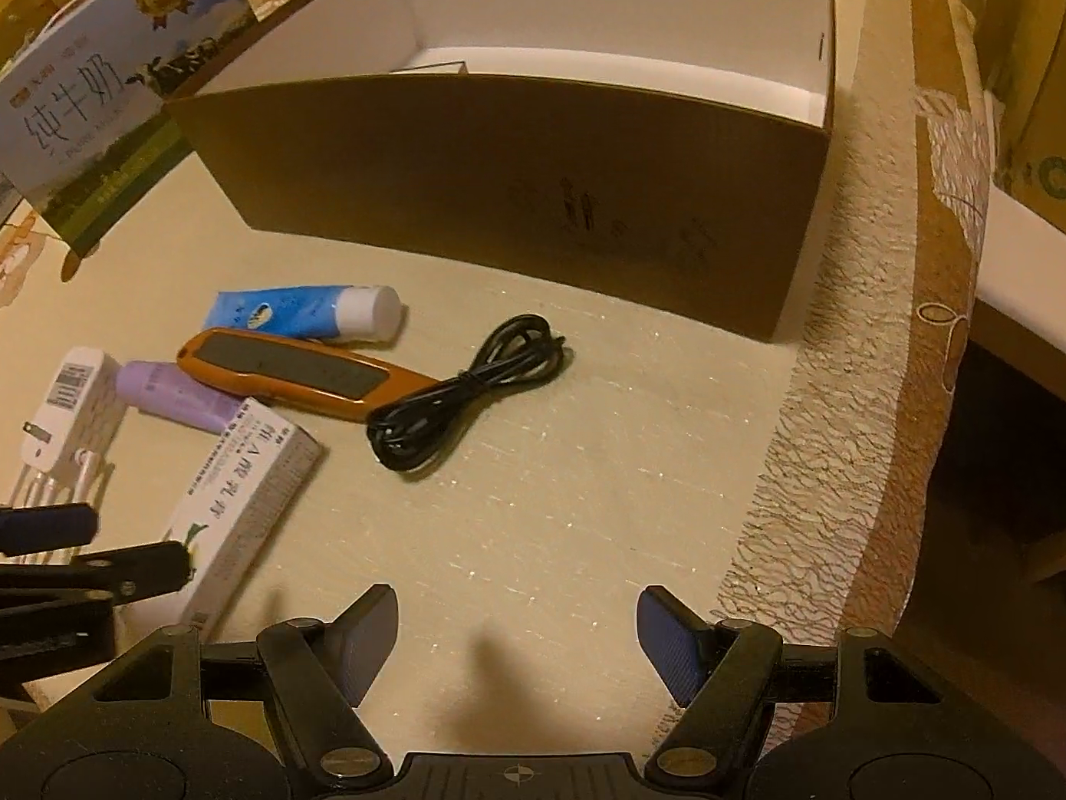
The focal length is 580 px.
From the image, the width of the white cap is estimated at 0.03 meters.
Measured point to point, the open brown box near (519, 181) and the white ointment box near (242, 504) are 0.18 meters apart.
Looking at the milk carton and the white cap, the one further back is the milk carton.
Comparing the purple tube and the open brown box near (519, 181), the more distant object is the purple tube.
